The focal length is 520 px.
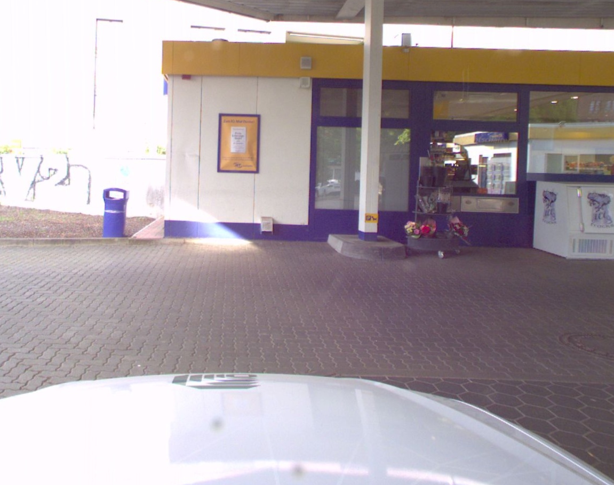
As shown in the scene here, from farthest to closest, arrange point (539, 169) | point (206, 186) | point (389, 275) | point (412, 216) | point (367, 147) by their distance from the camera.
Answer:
point (539, 169) > point (412, 216) > point (206, 186) > point (367, 147) > point (389, 275)

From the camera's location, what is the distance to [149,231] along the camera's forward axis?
9918 millimetres

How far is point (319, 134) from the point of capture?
944 centimetres

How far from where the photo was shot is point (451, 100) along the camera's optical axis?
11.7 metres

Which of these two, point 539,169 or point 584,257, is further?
point 539,169

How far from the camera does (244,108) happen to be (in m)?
9.06

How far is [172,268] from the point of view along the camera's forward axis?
713cm

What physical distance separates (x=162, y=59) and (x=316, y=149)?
3.19m

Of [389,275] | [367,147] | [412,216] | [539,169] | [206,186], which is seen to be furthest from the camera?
[539,169]

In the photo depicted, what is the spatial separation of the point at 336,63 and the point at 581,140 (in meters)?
8.86

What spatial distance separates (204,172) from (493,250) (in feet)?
16.9

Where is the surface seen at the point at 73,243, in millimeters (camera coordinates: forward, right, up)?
(8846, -4251, -51)

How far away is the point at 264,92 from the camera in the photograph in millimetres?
9116

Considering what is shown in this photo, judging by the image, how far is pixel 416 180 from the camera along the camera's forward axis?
9.04m

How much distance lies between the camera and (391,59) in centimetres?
932

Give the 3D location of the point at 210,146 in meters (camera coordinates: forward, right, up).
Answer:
(9.06, -1.76, 1.70)

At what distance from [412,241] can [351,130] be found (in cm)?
230

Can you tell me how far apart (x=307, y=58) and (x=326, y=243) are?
323 centimetres

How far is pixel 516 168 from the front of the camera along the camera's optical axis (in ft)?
32.5

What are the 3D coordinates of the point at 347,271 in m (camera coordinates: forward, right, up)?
(7.41, 0.48, -0.37)

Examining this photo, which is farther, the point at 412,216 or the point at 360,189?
the point at 412,216

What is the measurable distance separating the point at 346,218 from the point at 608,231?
401cm

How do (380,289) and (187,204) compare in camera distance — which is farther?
(187,204)
